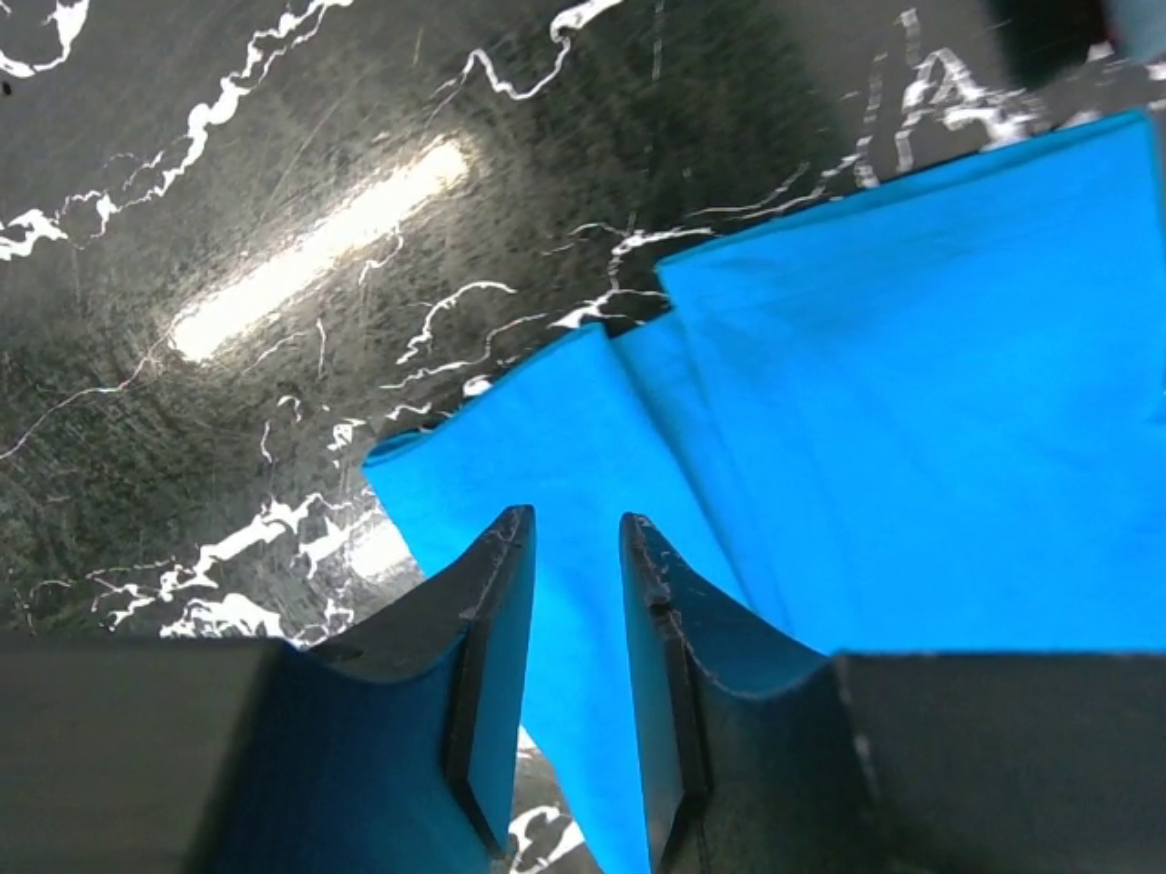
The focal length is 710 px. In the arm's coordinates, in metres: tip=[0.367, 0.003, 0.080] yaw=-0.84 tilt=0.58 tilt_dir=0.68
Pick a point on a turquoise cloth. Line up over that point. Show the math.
Turquoise cloth: at (884, 423)
Where the gripper would land: (572, 443)
Gap right in the image ≈ 0.094 m
Gap up in the image ≈ 0.007 m
Image right, in the arm's axes = (cos(yaw), sin(yaw)) = (cos(-0.84), sin(-0.84)) = (0.667, -0.745)
Image up, in the arm's axes = (-sin(yaw), cos(yaw)) = (0.745, 0.667)
Move = gap right × image right + gap up × image up = 0.094 × (0.667, -0.745) + 0.007 × (0.745, 0.667) = (0.068, -0.065) m
Target = tip + move = (0.367, 0.003) + (0.068, -0.065) = (0.435, -0.062) m
Distance to move = √(0.068² + (-0.065)²) = 0.094 m
Lined up to begin with (within 0.02 m)? 0.094 ≥ 0.02, so no
